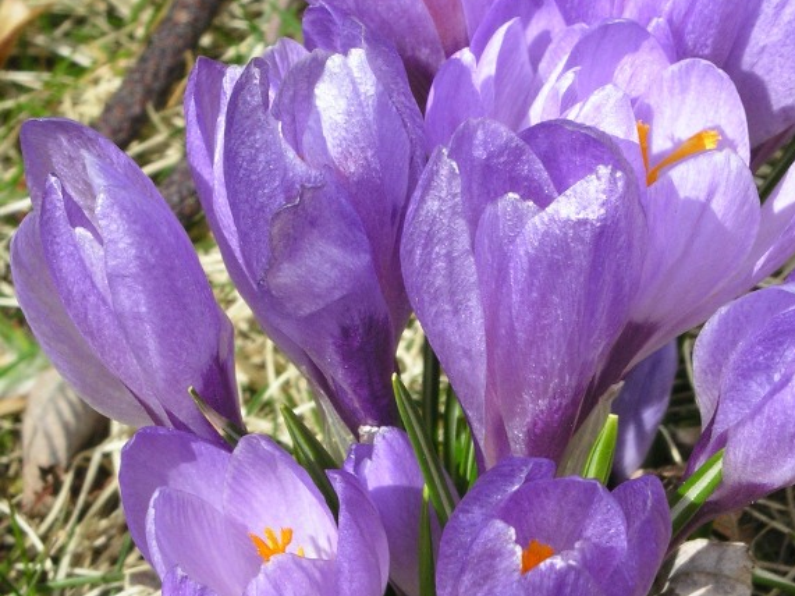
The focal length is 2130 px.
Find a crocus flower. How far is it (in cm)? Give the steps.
Location: (656, 146)
Endpoints: (485, 25), (790, 255)
Size in pixels = √((790 − 485)² + (255 − 25)²) = 382 px
True size ≈ 5.7 cm
Distance = focal length × true size / size in pixels = 2130 × 5.7 / 382 = 31.8 cm
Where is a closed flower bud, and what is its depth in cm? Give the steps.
Location: (117, 284)
Endpoints: (34, 123), (212, 437)
Size in pixels = √((212 − 34)² + (437 − 123)²) = 361 px
True size ≈ 5.5 cm
Distance = focal length × true size / size in pixels = 2130 × 5.5 / 361 = 32.5 cm
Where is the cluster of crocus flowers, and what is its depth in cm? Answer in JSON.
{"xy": [492, 206], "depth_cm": 29.7}
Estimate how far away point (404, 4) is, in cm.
34.3
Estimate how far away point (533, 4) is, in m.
0.329
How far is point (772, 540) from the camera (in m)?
0.422
